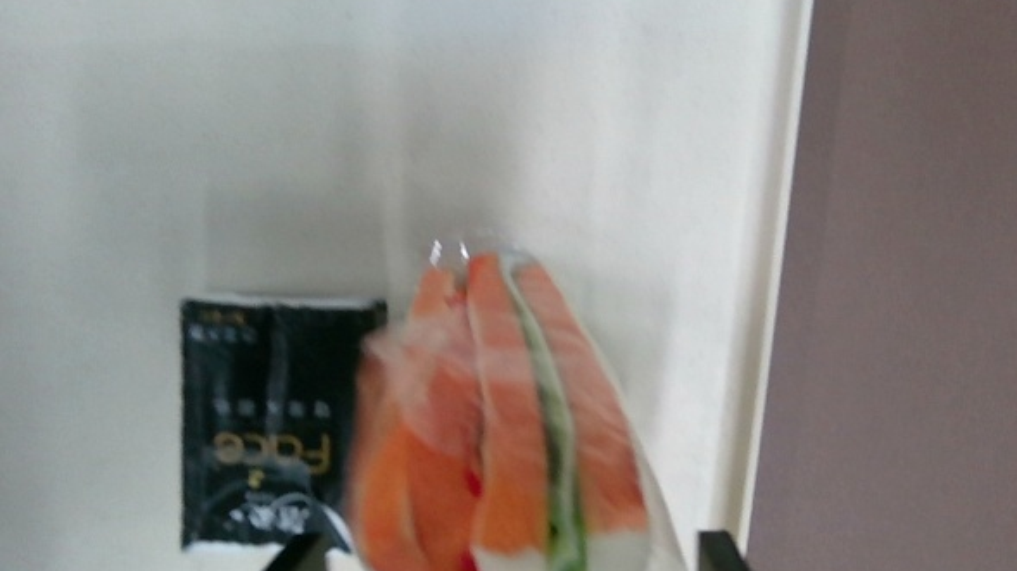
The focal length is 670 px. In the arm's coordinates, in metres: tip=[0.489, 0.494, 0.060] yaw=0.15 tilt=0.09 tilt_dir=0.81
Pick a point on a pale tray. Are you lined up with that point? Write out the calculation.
Pale tray: at (518, 88)
Spot straight below the gripper: (518, 541)
Offset right in the image ≈ 0.003 m
Offset up in the image ≈ 0.118 m
Image right, in the arm's axes = (cos(yaw), sin(yaw)) = (cos(0.15), sin(0.15)) = (0.989, 0.149)
Image up, in the arm's axes = (-sin(yaw), cos(yaw)) = (-0.149, 0.989)
Move = offset right * image right + offset up * image up = 0.003 * (0.989, 0.149) + 0.118 * (-0.149, 0.989) = (-0.015, 0.117) m
New position = tip + move = (0.489, 0.494) + (-0.015, 0.117) = (0.474, 0.611) m
Length of the move = sqrt((-0.015)^2 + 0.117^2) = 0.118 m
Lined up (within 0.02 m)? 0.118 >= 0.02, so no
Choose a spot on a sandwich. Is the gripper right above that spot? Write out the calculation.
Sandwich: at (510, 485)
Spot straight below the gripper: (518, 541)
Offset right in the image ≈ -0.002 m
Offset up in the image ≈ 0.016 m
Image right, in the arm's axes = (cos(yaw), sin(yaw)) = (cos(0.15), sin(0.15)) = (0.989, 0.149)
Image up, in the arm's axes = (-sin(yaw), cos(yaw)) = (-0.149, 0.989)
Move = offset right * image right + offset up * image up = -0.002 * (0.989, 0.149) + 0.016 * (-0.149, 0.989) = (-0.004, 0.016) m
New position = tip + move = (0.489, 0.494) + (-0.004, 0.016) = (0.485, 0.510) m
Length of the move = sqrt((-0.004)^2 + 0.016^2) = 0.016 m
Lined up (within 0.02 m)? 0.016 < 0.02, so yes
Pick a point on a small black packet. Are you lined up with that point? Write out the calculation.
Small black packet: at (277, 421)
Spot straight below the gripper: (518, 541)
Offset right in the image ≈ -0.067 m
Offset up in the image ≈ 0.021 m
Image right, in the arm's axes = (cos(yaw), sin(yaw)) = (cos(0.15), sin(0.15)) = (0.989, 0.149)
Image up, in the arm's axes = (-sin(yaw), cos(yaw)) = (-0.149, 0.989)
Move = offset right * image right + offset up * image up = -0.067 * (0.989, 0.149) + 0.021 * (-0.149, 0.989) = (-0.069, 0.011) m
New position = tip + move = (0.489, 0.494) + (-0.069, 0.011) = (0.420, 0.505) m
Length of the move = sqrt((-0.069)^2 + 0.011^2) = 0.070 m
Lined up (within 0.02 m)? 0.070 >= 0.02, so no
